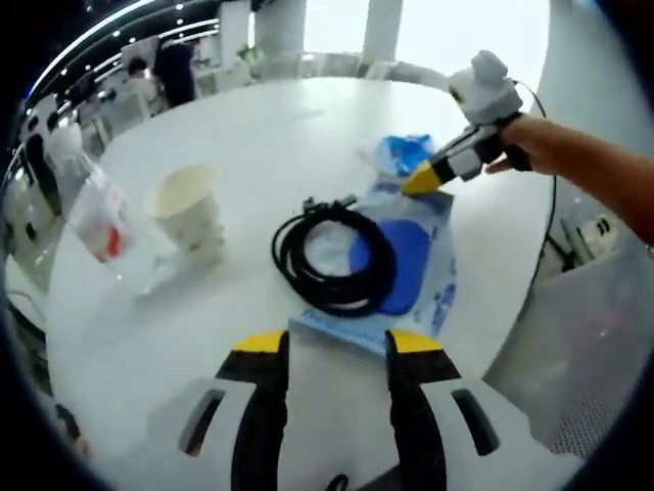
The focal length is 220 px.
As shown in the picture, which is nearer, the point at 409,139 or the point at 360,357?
the point at 360,357

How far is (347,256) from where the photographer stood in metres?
0.21

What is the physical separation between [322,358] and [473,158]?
228 millimetres

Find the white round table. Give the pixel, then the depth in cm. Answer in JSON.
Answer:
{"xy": [255, 133], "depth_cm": 38.9}

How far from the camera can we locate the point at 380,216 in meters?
0.24

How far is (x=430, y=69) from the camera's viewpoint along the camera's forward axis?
5.782 ft

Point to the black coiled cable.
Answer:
(335, 256)

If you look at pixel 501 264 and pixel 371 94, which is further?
pixel 371 94

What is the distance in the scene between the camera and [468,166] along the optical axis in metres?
0.18

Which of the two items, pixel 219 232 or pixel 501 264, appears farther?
pixel 501 264

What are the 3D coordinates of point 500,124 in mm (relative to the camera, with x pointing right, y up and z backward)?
(170, 120, -152)

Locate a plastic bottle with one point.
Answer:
(94, 210)

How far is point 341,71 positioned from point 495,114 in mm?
2581

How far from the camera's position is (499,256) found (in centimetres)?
23.3

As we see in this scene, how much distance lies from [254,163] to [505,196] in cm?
47.8

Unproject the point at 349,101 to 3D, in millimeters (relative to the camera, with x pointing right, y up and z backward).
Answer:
(45, 448, -602)

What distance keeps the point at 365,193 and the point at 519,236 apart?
273 millimetres

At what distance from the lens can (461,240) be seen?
0.24 metres

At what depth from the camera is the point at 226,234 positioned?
216 millimetres

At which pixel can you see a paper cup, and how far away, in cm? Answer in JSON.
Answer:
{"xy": [189, 212], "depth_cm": 13.1}

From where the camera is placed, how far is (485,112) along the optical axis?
0.501 feet
